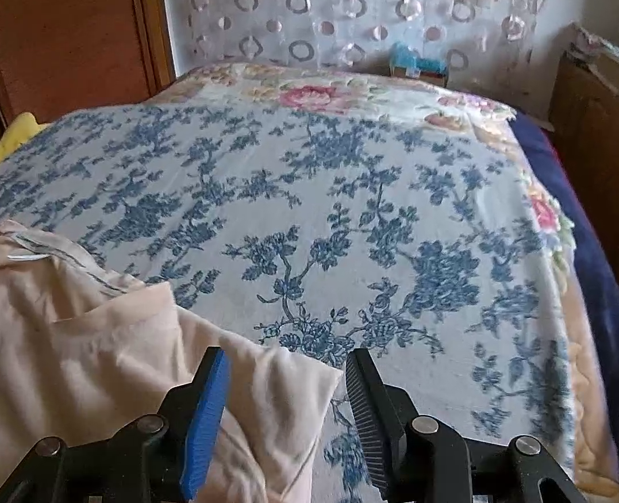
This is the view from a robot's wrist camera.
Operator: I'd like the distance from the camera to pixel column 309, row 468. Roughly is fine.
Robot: 13 cm
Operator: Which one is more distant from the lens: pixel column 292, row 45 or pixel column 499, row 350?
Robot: pixel column 292, row 45
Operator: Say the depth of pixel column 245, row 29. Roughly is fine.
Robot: 188 cm
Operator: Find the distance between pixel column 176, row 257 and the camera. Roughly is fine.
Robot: 24 cm
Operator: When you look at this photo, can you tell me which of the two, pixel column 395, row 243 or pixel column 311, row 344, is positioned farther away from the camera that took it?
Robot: pixel column 395, row 243
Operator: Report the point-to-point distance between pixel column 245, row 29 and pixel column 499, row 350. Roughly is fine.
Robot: 227 cm
